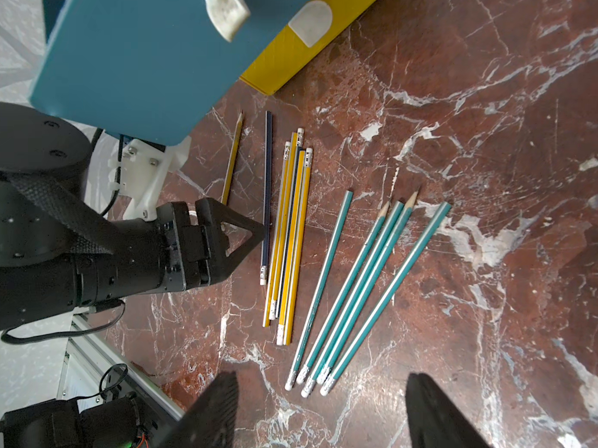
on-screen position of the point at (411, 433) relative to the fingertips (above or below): below
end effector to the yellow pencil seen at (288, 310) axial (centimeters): 15.9
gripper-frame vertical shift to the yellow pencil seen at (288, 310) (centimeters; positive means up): -11.9
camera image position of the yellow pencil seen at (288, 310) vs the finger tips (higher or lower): higher
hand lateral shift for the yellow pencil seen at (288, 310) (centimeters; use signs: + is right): -3.4
